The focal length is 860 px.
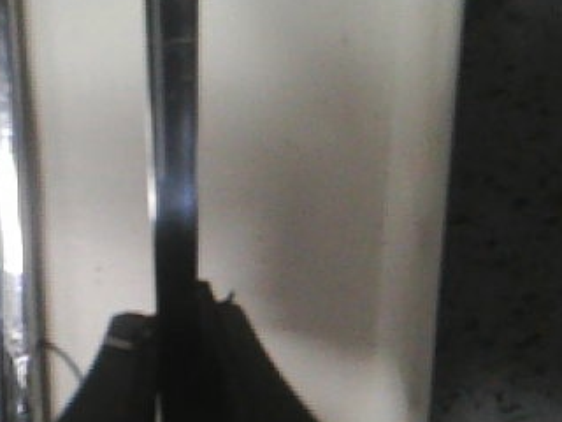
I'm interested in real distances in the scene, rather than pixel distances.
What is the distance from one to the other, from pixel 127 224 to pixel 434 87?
59 millimetres

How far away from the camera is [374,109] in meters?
0.145

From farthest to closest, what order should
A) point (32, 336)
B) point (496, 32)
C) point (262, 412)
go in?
point (32, 336), point (496, 32), point (262, 412)

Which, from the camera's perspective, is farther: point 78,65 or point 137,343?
point 78,65

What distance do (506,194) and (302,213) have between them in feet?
0.108

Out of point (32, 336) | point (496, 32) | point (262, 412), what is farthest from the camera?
point (32, 336)

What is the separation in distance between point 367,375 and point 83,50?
76mm

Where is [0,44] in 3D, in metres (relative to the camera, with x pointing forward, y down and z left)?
(0.151, -0.030, 0.051)

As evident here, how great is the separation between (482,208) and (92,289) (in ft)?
0.234

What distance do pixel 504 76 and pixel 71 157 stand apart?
0.249 ft

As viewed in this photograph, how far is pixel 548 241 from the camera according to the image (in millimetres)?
149

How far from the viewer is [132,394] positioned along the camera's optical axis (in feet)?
0.297

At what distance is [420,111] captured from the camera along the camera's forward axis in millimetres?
141

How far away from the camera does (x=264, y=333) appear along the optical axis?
0.520ft

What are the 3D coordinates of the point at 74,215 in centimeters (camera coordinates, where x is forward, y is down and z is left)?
(15.9, 0.1, 3.8)

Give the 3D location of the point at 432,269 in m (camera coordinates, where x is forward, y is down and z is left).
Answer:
(0.152, 0.010, -0.025)

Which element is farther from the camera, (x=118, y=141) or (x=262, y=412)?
(x=118, y=141)

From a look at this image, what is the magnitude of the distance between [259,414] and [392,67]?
0.237ft

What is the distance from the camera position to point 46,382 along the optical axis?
0.553ft

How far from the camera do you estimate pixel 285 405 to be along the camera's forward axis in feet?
0.295

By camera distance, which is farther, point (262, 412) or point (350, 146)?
point (350, 146)

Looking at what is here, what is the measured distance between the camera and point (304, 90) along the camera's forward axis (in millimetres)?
146

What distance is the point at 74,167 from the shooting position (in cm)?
15.7
